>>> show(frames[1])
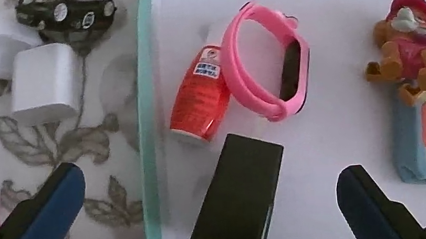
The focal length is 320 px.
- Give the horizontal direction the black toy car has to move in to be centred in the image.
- right
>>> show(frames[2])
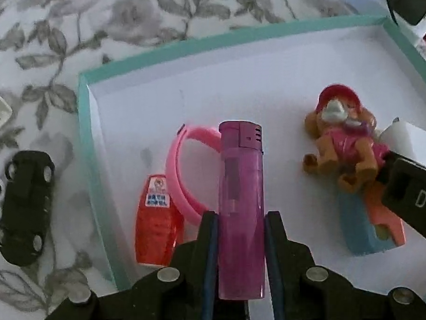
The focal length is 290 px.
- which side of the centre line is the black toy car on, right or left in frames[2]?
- left
